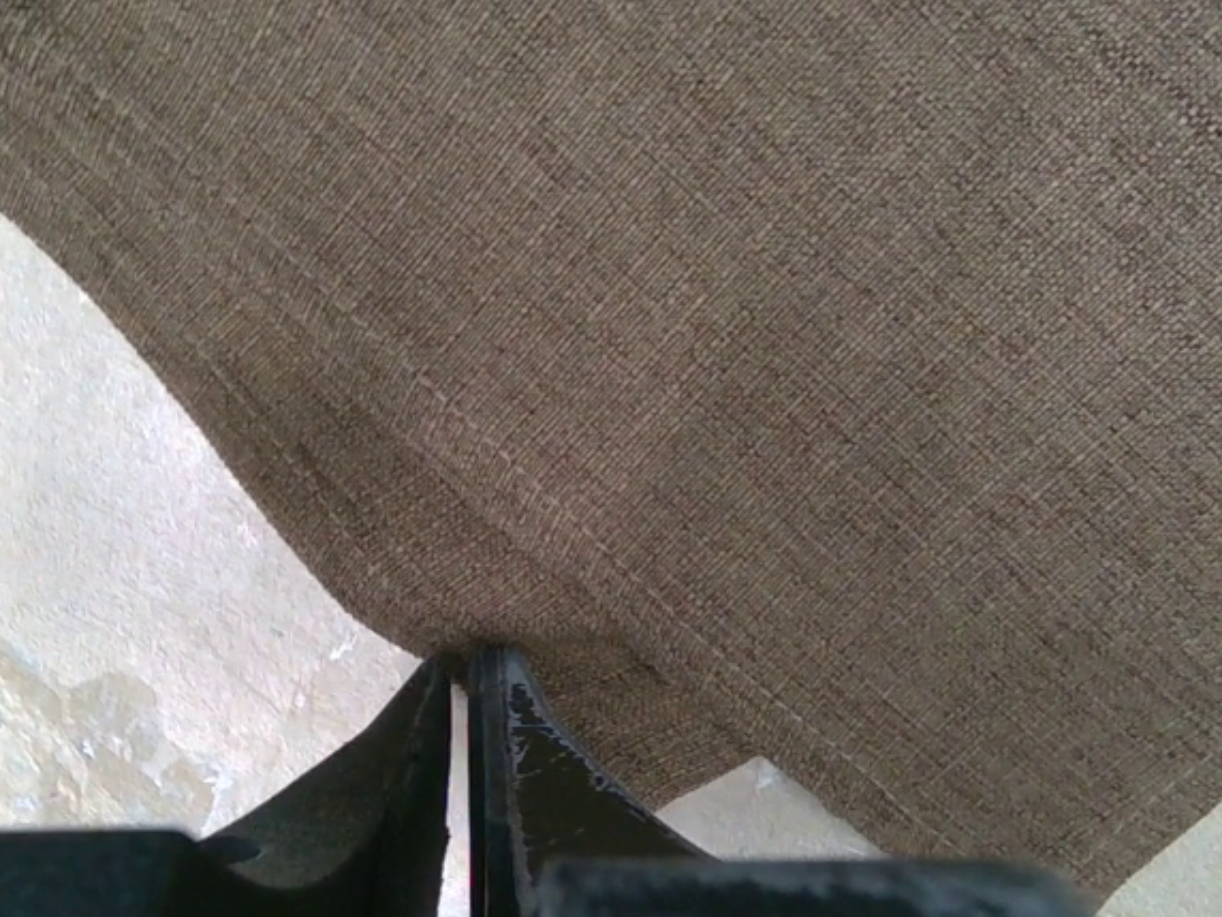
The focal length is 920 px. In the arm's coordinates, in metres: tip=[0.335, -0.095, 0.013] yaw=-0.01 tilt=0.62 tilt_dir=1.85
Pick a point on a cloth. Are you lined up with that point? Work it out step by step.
Cloth: at (789, 355)
Going straight down, the gripper lands at: (476, 671)
Offset right in the picture ≈ 0.045 m
Offset up in the picture ≈ 0.051 m
Picture right, in the arm's axes = (cos(yaw), sin(yaw)) = (cos(-0.01), sin(-0.01)) = (1.000, -0.010)
Picture up, in the arm's axes = (-sin(yaw), cos(yaw)) = (0.010, 1.000)
Move = offset right × picture right + offset up × picture up = 0.045 × (1.000, -0.010) + 0.051 × (0.010, 1.000) = (0.046, 0.051) m
Target = tip + move = (0.335, -0.095) + (0.046, 0.051) = (0.381, -0.044) m
Length of the move = √(0.046² + 0.051²) = 0.069 m
Lined up (within 0.02 m)? 0.069 ≥ 0.02, so no
